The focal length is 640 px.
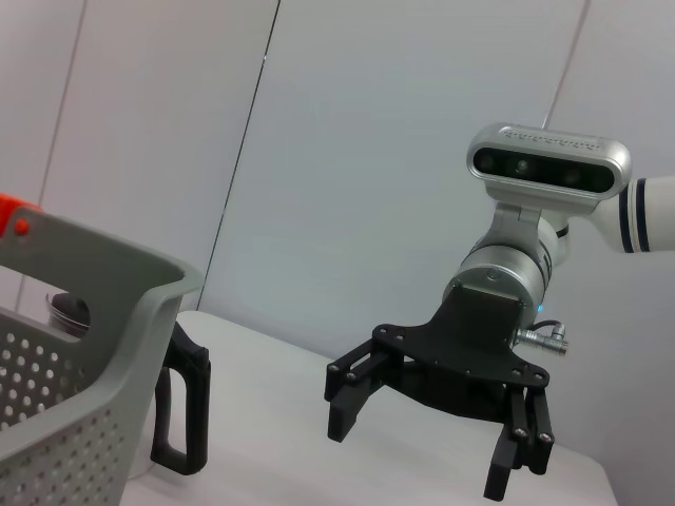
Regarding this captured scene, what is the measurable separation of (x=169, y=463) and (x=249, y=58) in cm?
58.4

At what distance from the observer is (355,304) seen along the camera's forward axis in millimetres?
905

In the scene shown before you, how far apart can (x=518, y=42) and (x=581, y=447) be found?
0.528 m

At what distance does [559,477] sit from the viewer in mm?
734

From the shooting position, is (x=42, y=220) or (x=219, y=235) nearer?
(x=42, y=220)

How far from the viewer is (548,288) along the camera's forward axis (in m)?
0.836

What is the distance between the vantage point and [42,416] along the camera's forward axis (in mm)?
214

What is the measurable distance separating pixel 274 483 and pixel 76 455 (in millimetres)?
311

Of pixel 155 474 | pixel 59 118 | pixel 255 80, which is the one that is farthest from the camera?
pixel 255 80

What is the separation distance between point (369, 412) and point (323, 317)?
201mm

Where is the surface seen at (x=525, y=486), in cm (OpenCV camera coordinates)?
(20.5, 24.1, 68.2)

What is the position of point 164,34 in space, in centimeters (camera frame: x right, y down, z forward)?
(-17.2, -23.1, 67.0)

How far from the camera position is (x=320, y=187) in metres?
0.911

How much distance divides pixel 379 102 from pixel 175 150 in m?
0.291

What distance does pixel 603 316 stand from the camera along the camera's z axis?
32.33 inches

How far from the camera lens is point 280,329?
0.937 meters

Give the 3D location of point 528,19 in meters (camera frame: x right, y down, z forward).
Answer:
(0.253, -0.305, 0.829)

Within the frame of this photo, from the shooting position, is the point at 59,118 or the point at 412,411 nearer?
the point at 59,118

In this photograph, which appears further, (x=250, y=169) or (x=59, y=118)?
(x=250, y=169)

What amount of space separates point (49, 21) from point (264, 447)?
0.405 m

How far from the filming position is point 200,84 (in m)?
0.774

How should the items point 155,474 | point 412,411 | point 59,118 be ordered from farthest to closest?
point 412,411 > point 59,118 > point 155,474

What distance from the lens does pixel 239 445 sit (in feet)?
1.901
